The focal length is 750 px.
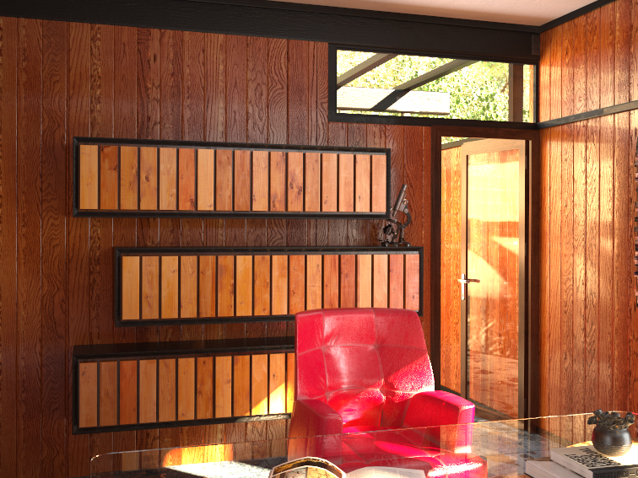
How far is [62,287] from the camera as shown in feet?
12.8

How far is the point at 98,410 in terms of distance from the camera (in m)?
3.68

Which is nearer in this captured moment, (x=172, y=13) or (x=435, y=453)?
(x=435, y=453)

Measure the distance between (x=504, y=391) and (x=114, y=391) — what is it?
102 inches

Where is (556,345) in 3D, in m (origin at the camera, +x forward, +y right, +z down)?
(4.55, 1.44, 0.65)

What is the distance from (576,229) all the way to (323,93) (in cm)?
167

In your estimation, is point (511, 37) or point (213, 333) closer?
point (213, 333)

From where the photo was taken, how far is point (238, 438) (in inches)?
165

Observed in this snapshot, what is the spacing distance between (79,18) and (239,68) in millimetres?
867

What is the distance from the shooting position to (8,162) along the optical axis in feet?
12.5

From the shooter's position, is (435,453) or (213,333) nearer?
(435,453)

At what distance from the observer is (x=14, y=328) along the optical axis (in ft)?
12.6

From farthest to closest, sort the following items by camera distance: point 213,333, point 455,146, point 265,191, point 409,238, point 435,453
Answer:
point 455,146 → point 409,238 → point 213,333 → point 265,191 → point 435,453

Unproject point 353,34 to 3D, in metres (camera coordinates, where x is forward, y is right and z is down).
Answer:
(4.33, 0.20, -1.19)

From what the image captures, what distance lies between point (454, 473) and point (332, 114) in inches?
104

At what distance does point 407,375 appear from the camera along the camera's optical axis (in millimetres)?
3150

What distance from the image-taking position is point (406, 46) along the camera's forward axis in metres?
4.43

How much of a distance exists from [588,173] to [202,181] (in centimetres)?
217

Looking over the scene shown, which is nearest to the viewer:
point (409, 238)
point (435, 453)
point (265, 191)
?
point (435, 453)

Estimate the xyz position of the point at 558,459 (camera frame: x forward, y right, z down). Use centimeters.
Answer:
(202, 65, 59)

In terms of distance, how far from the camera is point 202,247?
384 cm

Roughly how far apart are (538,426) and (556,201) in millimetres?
2274

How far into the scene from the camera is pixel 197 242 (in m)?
4.09
